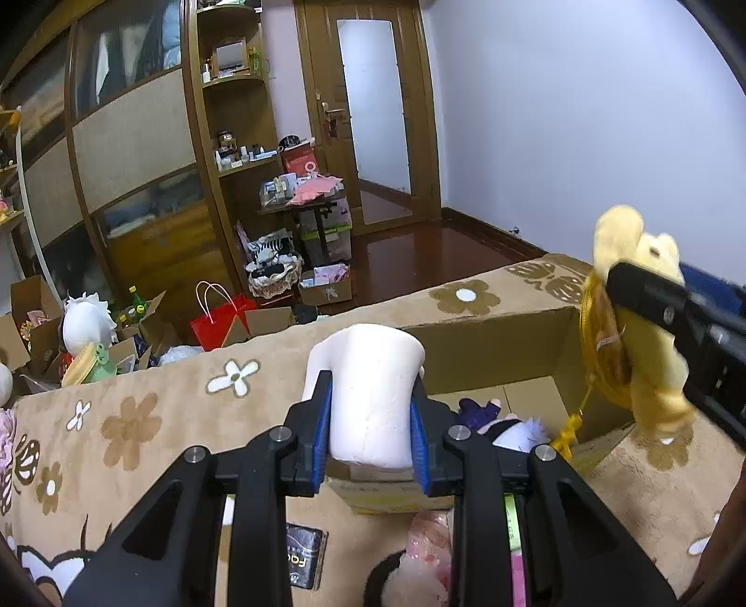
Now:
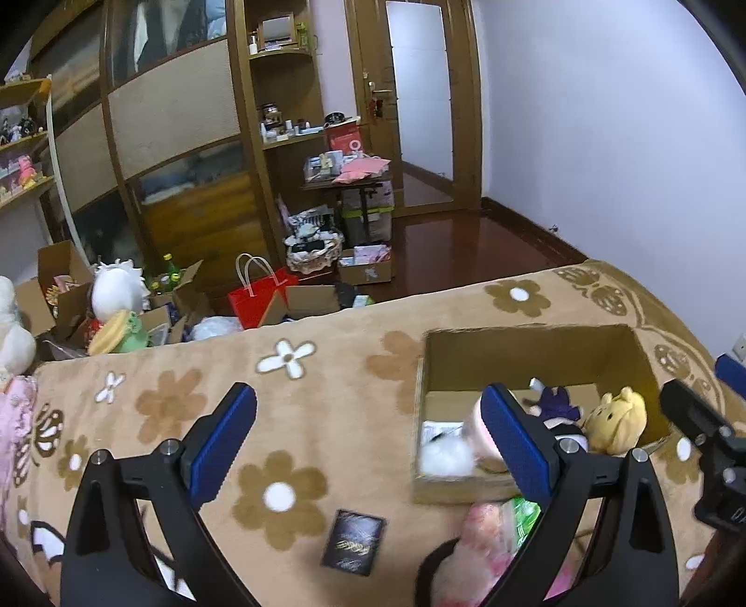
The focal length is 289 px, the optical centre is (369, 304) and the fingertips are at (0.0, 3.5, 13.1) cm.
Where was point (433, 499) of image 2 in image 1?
[371, 508]
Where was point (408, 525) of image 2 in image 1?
[349, 537]
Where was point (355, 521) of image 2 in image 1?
[291, 533]
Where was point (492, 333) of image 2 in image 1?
[414, 331]
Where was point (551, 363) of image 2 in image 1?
[491, 359]
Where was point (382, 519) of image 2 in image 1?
[318, 530]
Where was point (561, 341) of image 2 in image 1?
[498, 333]
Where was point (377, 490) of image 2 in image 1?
[315, 501]
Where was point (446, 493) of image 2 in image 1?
[379, 502]
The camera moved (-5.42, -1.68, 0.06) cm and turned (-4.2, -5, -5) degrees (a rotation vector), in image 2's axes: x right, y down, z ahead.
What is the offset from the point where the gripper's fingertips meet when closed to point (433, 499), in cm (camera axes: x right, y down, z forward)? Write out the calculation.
In image 1: (371, 508)
Lens distortion: too large to triangulate
Depth by eye: about 21.3 cm
Right of the camera: about 5.9 cm
Down from the camera: about 17.6 cm
Offset = (right, down, depth) - fingertips = (5.9, 17.6, 21.3) - (0.0, 3.5, 13.1) = (5.9, 14.1, 8.2) cm
If I closed now, would that point be between the fingertips? no
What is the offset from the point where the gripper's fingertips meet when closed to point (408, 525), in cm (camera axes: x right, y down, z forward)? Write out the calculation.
In image 1: (349, 537)
Lens distortion: too large to triangulate
Depth by eye: about 21.6 cm
Right of the camera: about 3.8 cm
Down from the camera: about 21.3 cm
Offset = (right, down, depth) - fingertips = (3.8, 21.3, 21.6) - (0.0, 3.5, 13.1) = (3.8, 17.8, 8.5) cm
If I closed now, would that point be between the fingertips? no
